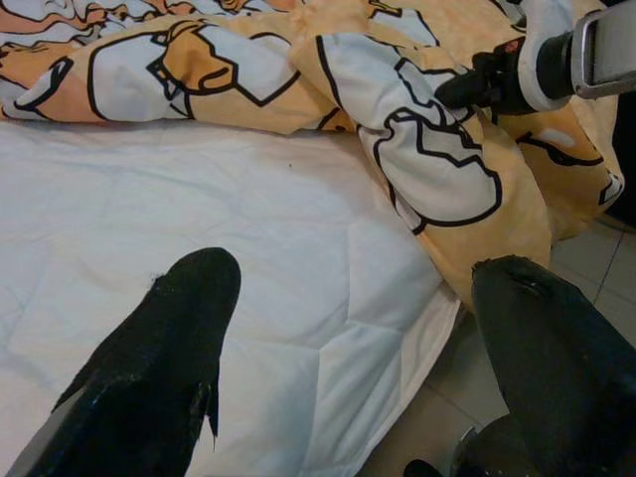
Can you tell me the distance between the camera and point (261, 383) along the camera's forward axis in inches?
10.52

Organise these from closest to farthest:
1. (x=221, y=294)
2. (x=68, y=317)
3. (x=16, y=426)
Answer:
(x=221, y=294), (x=16, y=426), (x=68, y=317)

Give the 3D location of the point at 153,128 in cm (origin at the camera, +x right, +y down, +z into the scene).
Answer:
(-16.8, -11.4, 40.2)

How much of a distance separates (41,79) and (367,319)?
14.43 inches

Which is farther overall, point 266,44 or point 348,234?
point 266,44

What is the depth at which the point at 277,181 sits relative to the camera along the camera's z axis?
36.7cm

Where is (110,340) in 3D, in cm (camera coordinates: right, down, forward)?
(-3.4, 1.6, 6.5)

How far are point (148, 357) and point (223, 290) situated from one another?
1.21 inches

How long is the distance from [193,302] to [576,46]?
12.21 inches

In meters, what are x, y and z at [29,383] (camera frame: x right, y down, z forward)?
(-0.179, 0.086, 0.248)

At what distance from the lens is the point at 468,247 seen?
353 millimetres

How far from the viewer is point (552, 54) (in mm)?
284

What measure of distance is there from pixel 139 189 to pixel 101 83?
0.377 feet

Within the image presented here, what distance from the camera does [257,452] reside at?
0.254 meters

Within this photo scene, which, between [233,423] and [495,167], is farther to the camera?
[495,167]

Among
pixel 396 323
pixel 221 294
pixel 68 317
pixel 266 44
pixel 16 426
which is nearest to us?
pixel 221 294

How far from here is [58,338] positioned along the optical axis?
0.266m

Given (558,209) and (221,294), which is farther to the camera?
(558,209)

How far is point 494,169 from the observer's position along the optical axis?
0.349 meters

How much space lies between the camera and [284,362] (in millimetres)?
278

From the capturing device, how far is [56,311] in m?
0.278

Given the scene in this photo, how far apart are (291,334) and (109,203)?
0.637 ft

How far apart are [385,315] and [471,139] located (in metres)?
0.163
